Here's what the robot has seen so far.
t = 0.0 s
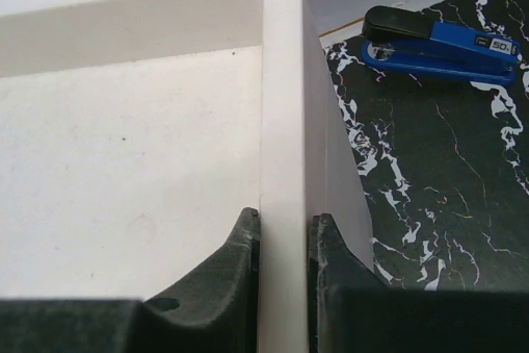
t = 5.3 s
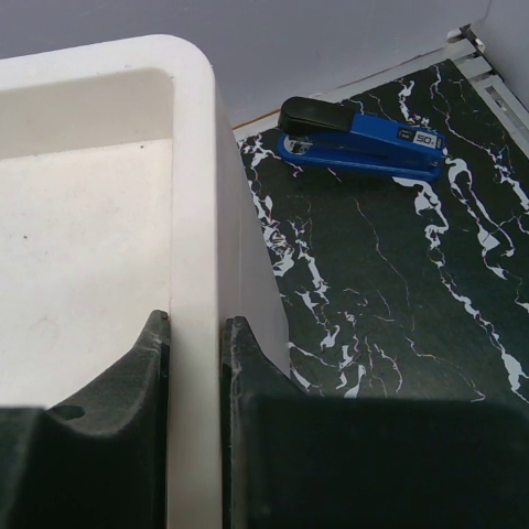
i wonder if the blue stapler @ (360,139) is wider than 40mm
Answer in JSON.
{"answer": true}

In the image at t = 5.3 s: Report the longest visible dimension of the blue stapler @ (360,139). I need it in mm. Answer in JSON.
{"answer_mm": 147}

